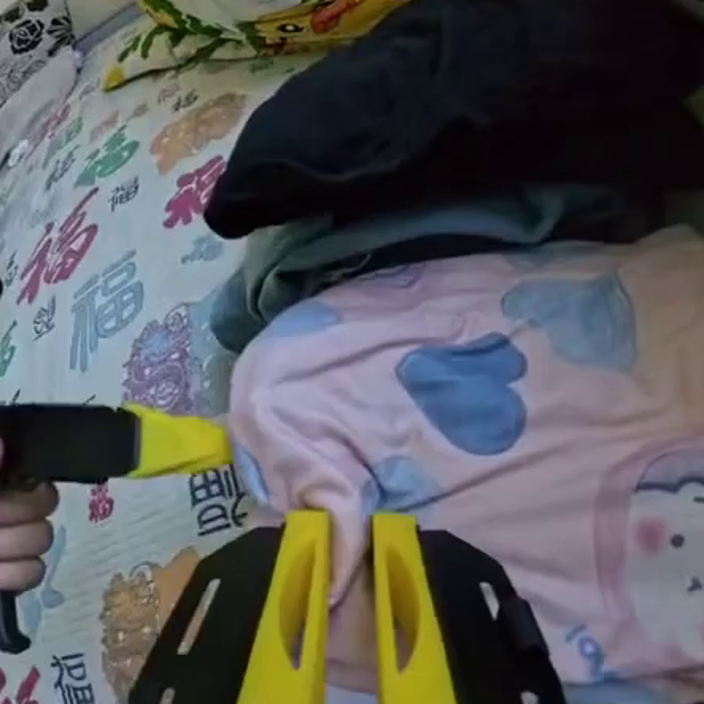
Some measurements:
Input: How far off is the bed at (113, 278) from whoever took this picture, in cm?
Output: Its depth is about 56.5 cm.
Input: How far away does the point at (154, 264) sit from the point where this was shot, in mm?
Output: The depth is 545 mm.
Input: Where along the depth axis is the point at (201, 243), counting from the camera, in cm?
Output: I'd estimate 53.2 cm.
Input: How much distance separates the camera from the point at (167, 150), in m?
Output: It's roughly 0.677 m from the lens.
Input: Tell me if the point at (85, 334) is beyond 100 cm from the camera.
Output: No.
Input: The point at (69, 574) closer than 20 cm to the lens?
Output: No.
